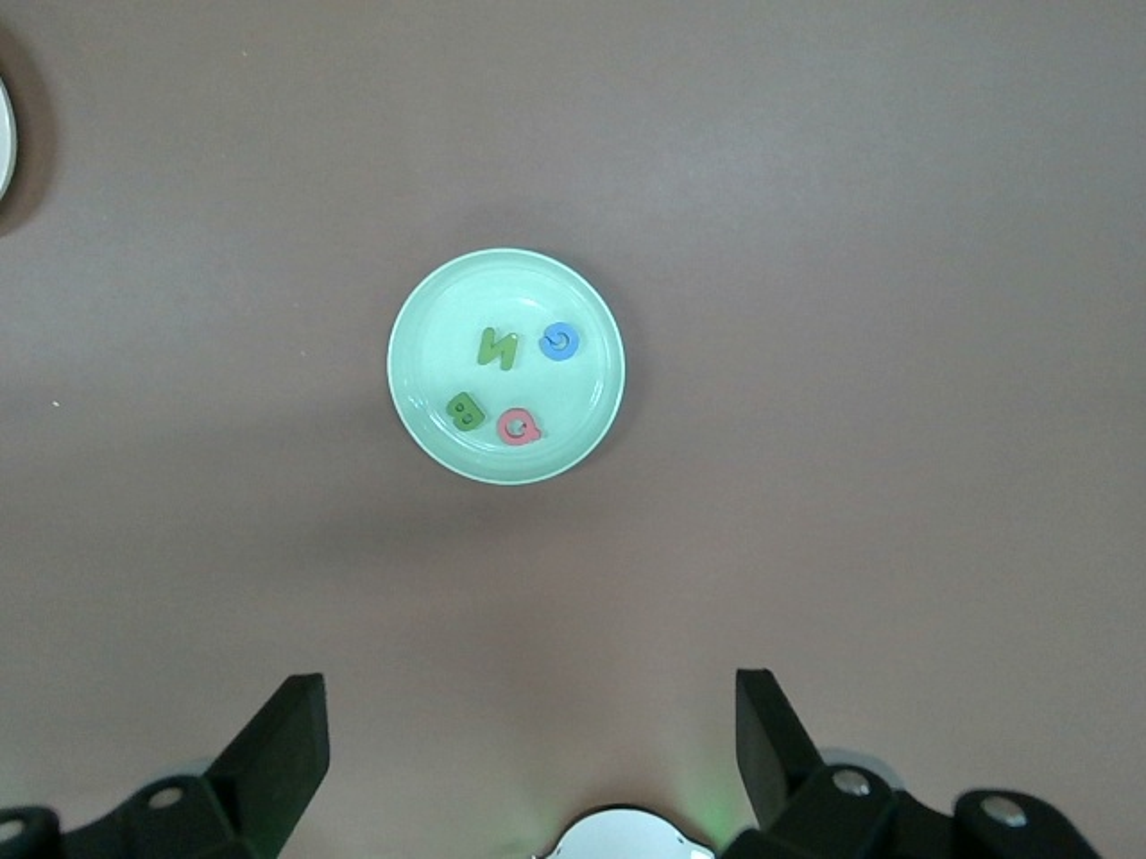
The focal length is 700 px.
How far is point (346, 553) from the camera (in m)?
0.648
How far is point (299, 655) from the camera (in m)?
0.675
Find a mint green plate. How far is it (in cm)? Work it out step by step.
Position in the image: (507, 353)
Endpoints: (389, 366), (624, 366)
Apparent size = 624 - 389 = 235 px
Actual size ≈ 19.7 cm
Depth = focal length * actual size / apparent size = 700 * 19.7 / 235 = 58.7 cm
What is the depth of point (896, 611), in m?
0.641
